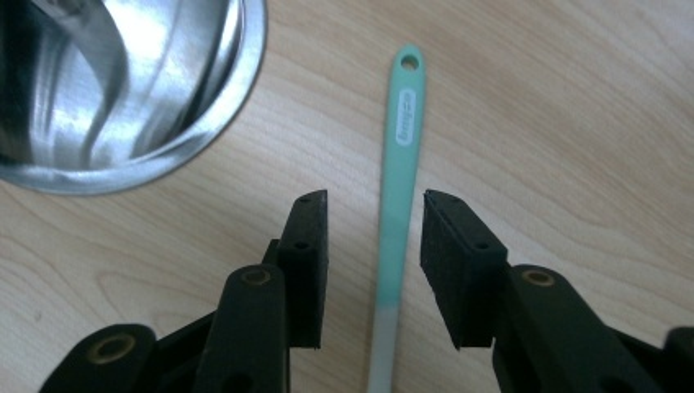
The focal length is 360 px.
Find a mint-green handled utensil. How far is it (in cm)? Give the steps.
Position in the image: (408, 81)
Edges: (380, 217), (410, 220)
Span in pixels = √((410 - 380)² + (220 - 217)²) = 30 px
True span ≈ 1.2 cm
Distance from the camera = focal length × true span / span in pixels = 360 × 1.2 / 30 = 14.4 cm
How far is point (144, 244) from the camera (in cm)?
14.4
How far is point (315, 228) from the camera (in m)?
0.083
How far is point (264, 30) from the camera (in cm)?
15.3
